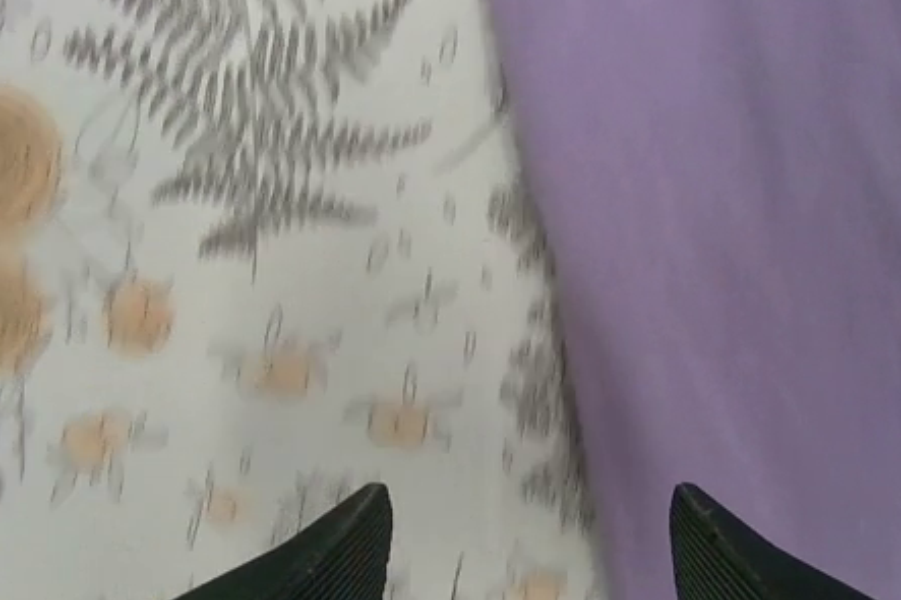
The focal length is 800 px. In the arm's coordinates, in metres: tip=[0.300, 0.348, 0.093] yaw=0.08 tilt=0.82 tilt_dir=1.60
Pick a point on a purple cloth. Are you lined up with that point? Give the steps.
Purple cloth: pixel (853, 149)
Where the gripper would land if lowered straight down: (516, 450)
Gap right in the image ≈ 0.092 m
Gap up in the image ≈ 0.083 m
Image right, in the arm's axes = (cos(yaw), sin(yaw)) = (cos(0.08), sin(0.08)) = (0.997, 0.080)
Image up, in the arm's axes = (-sin(yaw), cos(yaw)) = (-0.080, 0.997)
Move = gap right × image right + gap up × image up = 0.092 × (0.997, 0.080) + 0.083 × (-0.080, 0.997) = (0.085, 0.090) m
New position = tip + move = (0.300, 0.348) + (0.085, 0.090) = (0.385, 0.438) m
Length of the move = √(0.085² + 0.090²) = 0.124 m
Lined up (within 0.02 m)? 0.124 ≥ 0.02, so no
